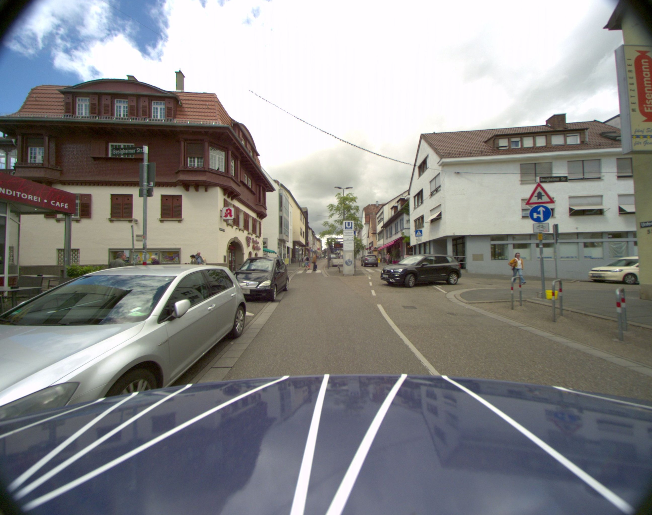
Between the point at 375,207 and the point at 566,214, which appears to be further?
the point at 375,207

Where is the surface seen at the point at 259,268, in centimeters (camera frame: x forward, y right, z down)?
(994, -294, 38)

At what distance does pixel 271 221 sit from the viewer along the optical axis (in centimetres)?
2986

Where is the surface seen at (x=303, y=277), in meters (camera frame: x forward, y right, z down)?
(17.87, -1.81, 1.34)

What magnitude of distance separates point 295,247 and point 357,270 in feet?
79.7

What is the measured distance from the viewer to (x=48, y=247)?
13.7 m

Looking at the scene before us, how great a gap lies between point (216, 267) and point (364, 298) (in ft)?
33.2

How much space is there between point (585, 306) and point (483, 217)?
41.4 feet

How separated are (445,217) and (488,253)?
167 inches

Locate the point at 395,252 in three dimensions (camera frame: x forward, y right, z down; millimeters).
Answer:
(31672, 9493, -1037)

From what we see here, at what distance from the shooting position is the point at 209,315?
3.39m

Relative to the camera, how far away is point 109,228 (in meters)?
13.9

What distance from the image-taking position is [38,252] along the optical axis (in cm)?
1361

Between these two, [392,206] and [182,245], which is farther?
[392,206]

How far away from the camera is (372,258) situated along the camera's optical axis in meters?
28.7

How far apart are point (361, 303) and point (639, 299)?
808cm

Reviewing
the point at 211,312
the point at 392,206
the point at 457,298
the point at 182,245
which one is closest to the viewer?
the point at 211,312

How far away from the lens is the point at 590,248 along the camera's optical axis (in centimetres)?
1790

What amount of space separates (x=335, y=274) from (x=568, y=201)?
1830 centimetres

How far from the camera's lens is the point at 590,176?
17075 mm

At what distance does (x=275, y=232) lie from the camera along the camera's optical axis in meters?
29.8

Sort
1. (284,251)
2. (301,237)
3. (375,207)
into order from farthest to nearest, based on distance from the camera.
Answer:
1. (375,207)
2. (301,237)
3. (284,251)

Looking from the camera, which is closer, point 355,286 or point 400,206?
point 355,286
